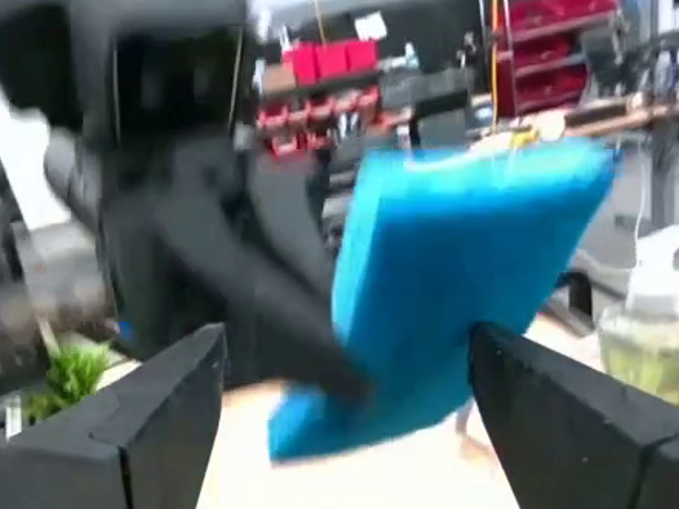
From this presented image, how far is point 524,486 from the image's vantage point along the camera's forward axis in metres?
0.09

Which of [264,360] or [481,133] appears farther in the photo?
[481,133]

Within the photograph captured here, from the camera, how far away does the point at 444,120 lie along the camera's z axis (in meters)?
2.33

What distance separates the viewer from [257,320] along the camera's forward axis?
127mm

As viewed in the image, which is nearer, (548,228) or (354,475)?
(548,228)

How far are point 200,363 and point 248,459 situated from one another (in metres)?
0.53

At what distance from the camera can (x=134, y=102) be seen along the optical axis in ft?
0.50

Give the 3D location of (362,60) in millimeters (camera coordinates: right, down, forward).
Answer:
(97, -862, 2217)

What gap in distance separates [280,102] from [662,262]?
2077 millimetres

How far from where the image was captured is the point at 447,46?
4.45 meters

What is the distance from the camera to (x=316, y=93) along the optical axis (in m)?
2.22

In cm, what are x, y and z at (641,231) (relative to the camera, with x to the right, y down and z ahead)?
(176.4, -13.6, 306.8)

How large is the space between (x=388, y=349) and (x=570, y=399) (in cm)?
4.1

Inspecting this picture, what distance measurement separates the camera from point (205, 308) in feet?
0.48

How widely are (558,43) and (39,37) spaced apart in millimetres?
5215

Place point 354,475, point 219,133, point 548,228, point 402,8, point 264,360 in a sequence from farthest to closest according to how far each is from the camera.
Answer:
point 402,8, point 354,475, point 219,133, point 264,360, point 548,228

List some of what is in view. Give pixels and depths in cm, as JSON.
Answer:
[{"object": "sponge", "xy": [462, 269], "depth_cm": 9.7}]

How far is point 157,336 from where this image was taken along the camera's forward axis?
145 mm
